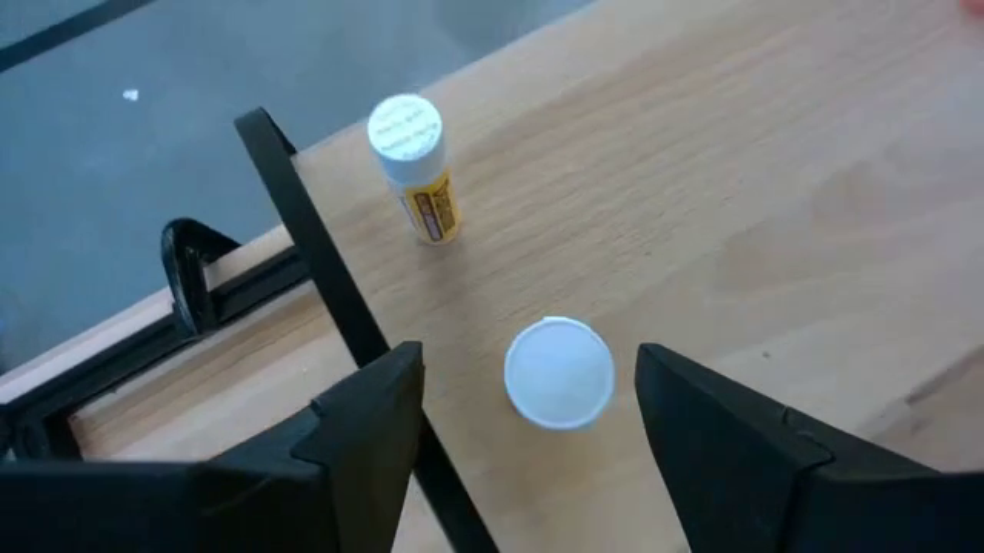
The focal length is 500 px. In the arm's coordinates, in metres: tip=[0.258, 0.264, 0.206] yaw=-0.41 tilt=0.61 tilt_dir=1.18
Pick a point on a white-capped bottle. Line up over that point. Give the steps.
White-capped bottle: at (560, 370)
Spot straight below the gripper: (538, 370)
Gap right in the picture ≈ 0.004 m
Gap up in the picture ≈ 0.000 m
Picture right, in the arm's axes = (cos(yaw), sin(yaw)) = (cos(-0.41), sin(-0.41)) = (0.917, -0.399)
Picture up, in the arm's axes = (-sin(yaw), cos(yaw)) = (0.399, 0.917)
Move = gap right * picture right + gap up * picture up = 0.004 * (0.917, -0.399) + 0.000 * (0.399, 0.917) = (0.004, -0.002) m
Target = tip + move = (0.258, 0.264) + (0.004, -0.002) = (0.262, 0.262) m
Length of the move = sqrt(0.004^2 + (-0.002)^2) = 0.004 m
Lined up already (within 0.02 m)? 0.004 < 0.02, so yes
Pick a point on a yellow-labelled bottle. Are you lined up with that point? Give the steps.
Yellow-labelled bottle: at (414, 151)
Spot straight below the gripper: (538, 370)
Gap right in the picture ≈ -0.030 m
Gap up in the picture ≈ 0.051 m
Picture right, in the arm's axes = (cos(yaw), sin(yaw)) = (cos(-0.41), sin(-0.41)) = (0.917, -0.399)
Picture up, in the arm's axes = (-sin(yaw), cos(yaw)) = (0.399, 0.917)
Move = gap right * picture right + gap up * picture up = -0.030 * (0.917, -0.399) + 0.051 * (0.399, 0.917) = (-0.007, 0.059) m
Target = tip + move = (0.258, 0.264) + (-0.007, 0.059) = (0.251, 0.323) m
Length of the move = sqrt((-0.007)^2 + 0.059^2) = 0.059 m
Lined up (within 0.02 m)? 0.059 >= 0.02, so no
